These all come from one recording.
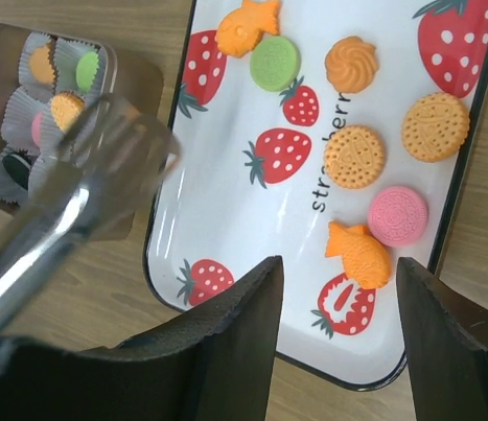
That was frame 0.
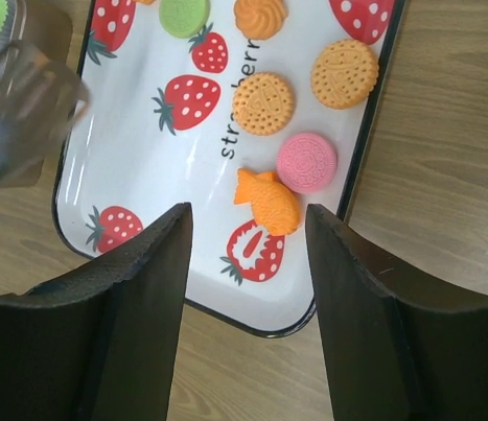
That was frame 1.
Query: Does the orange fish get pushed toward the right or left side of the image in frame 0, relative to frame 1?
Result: Right.
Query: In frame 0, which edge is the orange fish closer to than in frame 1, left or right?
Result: Right.
